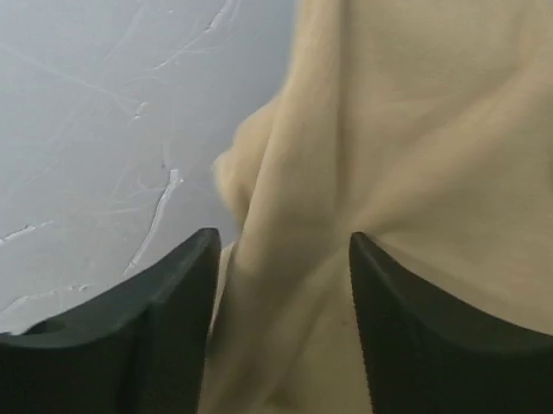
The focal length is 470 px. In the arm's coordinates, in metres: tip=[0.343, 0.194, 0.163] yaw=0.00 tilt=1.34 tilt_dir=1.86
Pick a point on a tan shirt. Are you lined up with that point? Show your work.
Tan shirt: at (474, 168)
Going straight down, the gripper lands at: (280, 240)
Gap right in the image ≈ 0.034 m
Gap up in the image ≈ 0.030 m
Image right, in the arm's axes = (cos(yaw), sin(yaw)) = (cos(0.00), sin(0.00)) = (1.000, 0.000)
Image up, in the arm's axes = (-sin(yaw), cos(yaw)) = (0.000, 1.000)
Move = gap right * image right + gap up * image up = 0.034 * (1.000, 0.000) + 0.030 * (0.000, 1.000) = (0.034, 0.030) m
New position = tip + move = (0.343, 0.194) + (0.034, 0.030) = (0.377, 0.224) m
Distance to move = sqrt(0.034^2 + 0.030^2) = 0.045 m
Lined up (within 0.02 m)? 0.045 >= 0.02, so no
